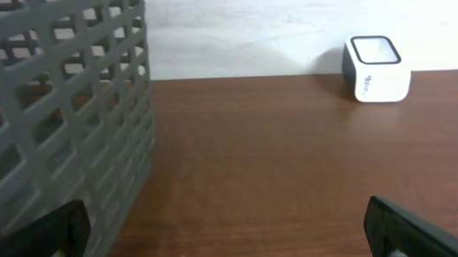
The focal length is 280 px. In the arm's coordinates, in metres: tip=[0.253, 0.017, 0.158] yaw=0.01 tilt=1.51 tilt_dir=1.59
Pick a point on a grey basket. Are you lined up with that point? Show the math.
Grey basket: pixel (38, 35)
Going straight down, the gripper lands: below the image
Gap right in the image ≈ -0.095 m
Gap up in the image ≈ 0.076 m
Image right, in the arm's axes = (cos(yaw), sin(yaw)) = (cos(0.01), sin(0.01)) = (1.000, 0.010)
Image up, in the arm's axes = (-sin(yaw), cos(yaw)) = (-0.010, 1.000)
Move = gap right × image right + gap up × image up = -0.095 × (1.000, 0.010) + 0.076 × (-0.010, 1.000) = (-0.096, 0.075) m
Goal = tip + move = (0.253, 0.017) + (-0.096, 0.075) = (0.157, 0.092) m
Length of the move = √((-0.096)² + 0.075²) = 0.122 m
Lined up (within 0.02 m)? 0.122 ≥ 0.02, so no
